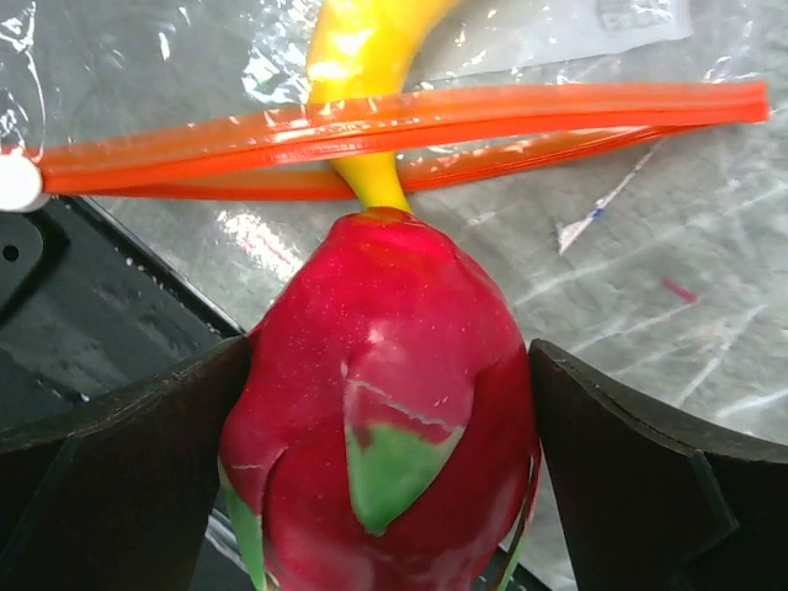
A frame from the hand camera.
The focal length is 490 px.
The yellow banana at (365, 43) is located 0.097 m from the end effector's fingertips.
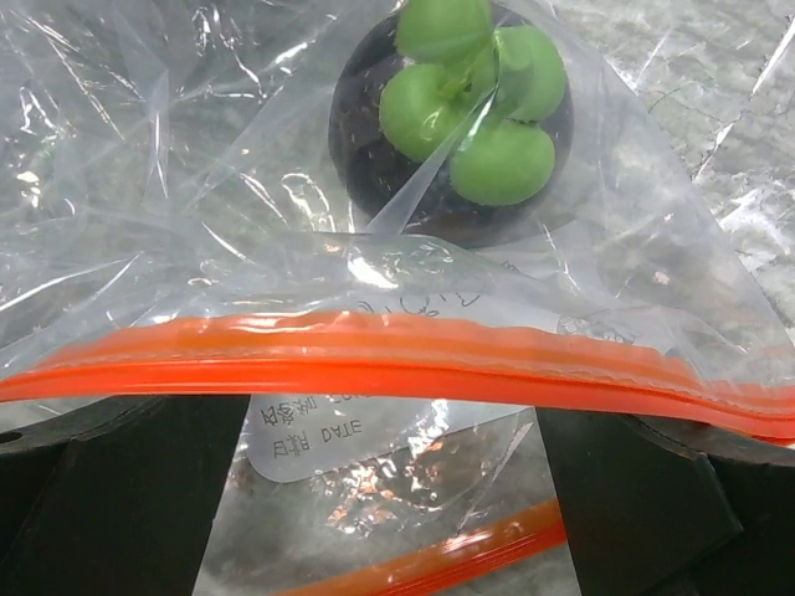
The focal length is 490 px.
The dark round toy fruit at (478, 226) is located 0.051 m from the end effector's fingertips.
